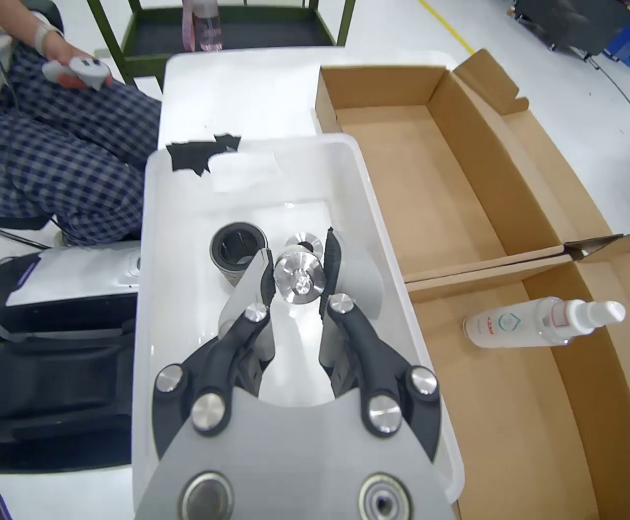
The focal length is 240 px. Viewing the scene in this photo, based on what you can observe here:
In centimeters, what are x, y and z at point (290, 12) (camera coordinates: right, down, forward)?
(-5.4, -90.6, 83.5)

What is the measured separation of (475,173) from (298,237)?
0.962ft

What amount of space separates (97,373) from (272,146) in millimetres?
604

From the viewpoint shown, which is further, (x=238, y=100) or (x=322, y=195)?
(x=238, y=100)

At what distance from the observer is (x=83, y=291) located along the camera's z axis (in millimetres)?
463

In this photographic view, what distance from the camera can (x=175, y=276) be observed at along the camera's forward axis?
26.3cm

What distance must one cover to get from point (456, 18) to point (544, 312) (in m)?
3.31

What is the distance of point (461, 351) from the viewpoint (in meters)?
0.25

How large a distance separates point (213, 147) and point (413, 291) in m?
0.23

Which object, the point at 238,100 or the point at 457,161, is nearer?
the point at 457,161

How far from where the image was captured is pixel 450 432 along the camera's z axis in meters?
0.14

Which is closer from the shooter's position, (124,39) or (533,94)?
(124,39)

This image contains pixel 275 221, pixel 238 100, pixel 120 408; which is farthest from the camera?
pixel 120 408

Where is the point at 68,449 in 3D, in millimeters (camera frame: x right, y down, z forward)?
(-449, 378, 395)

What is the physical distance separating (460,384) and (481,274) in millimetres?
123

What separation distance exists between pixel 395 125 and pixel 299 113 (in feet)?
0.52

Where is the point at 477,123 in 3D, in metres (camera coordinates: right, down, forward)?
(0.248, -0.183, 0.318)

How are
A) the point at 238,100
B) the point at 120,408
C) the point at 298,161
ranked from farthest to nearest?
the point at 120,408, the point at 238,100, the point at 298,161

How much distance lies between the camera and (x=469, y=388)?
238 millimetres

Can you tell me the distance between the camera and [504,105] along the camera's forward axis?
1.386 ft

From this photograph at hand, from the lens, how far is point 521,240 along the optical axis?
280mm

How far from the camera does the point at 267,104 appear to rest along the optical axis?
0.39 metres

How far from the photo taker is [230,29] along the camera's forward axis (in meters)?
0.79
